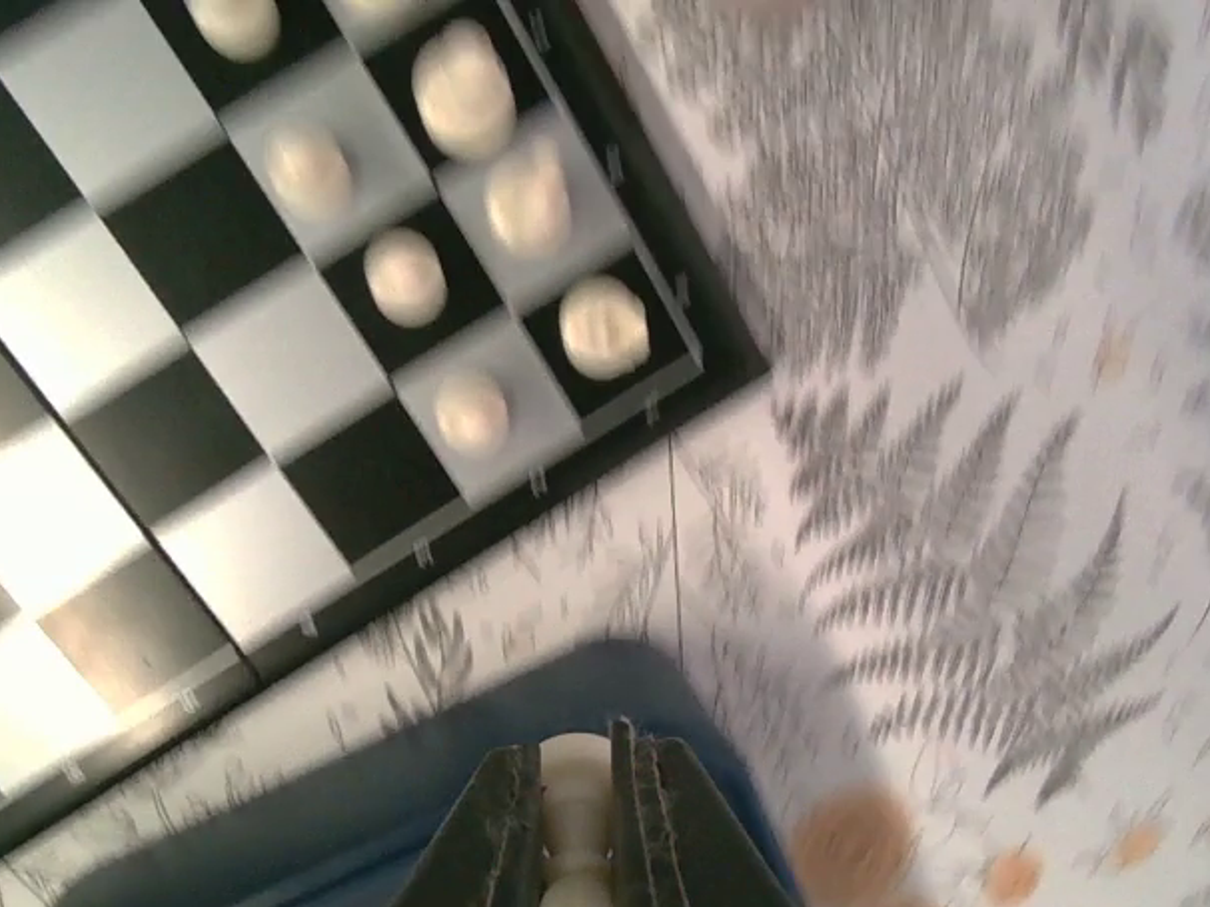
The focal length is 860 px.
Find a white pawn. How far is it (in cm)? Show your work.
Position in the image: (462, 88)
Edges: (420, 109), (506, 76)
Size in the image = sqrt((506 - 420)^2 + (109 - 76)^2) = 92 px
Real size ≈ 1.9 cm
Depth = focal length * real size / size in the image = 860 * 1.9 / 92 = 17.8 cm
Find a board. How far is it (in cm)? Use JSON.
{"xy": [96, 480], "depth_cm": 18.7}
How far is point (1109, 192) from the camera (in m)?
0.226
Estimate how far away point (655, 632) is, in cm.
23.2
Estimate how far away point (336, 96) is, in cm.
17.9
